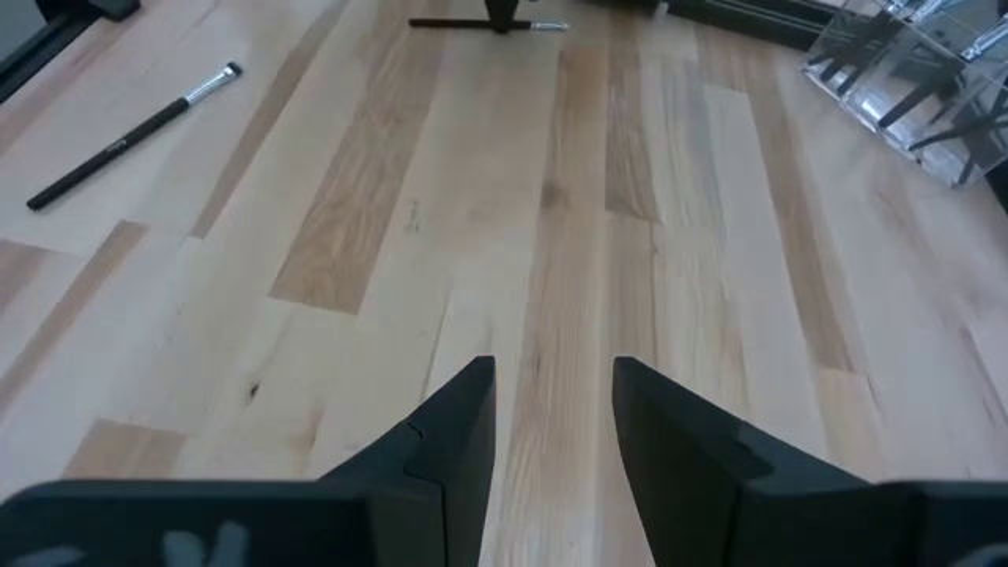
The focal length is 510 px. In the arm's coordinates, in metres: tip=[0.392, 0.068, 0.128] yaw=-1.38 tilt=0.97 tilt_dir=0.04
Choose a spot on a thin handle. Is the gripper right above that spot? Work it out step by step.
Thin handle: at (57, 189)
Spot straight below the gripper: (461, 504)
Offset right in the picture ≈ -0.219 m
Offset up in the picture ≈ 0.144 m
Picture right, in the arm's axes = (cos(yaw), sin(yaw)) = (cos(-1.38), sin(-1.38)) = (0.190, -0.982)
Picture up, in the arm's axes = (-sin(yaw), cos(yaw)) = (0.982, 0.190)
Move = offset right × picture right + offset up × picture up = -0.219 × (0.190, -0.982) + 0.144 × (0.982, 0.190) = (0.100, 0.242) m
New position = tip + move = (0.392, 0.068) + (0.100, 0.242) = (0.492, 0.310) m
Distance to move = √(0.100² + 0.242²) = 0.262 m
Lined up (within 0.02 m)? 0.262 ≥ 0.02, so no
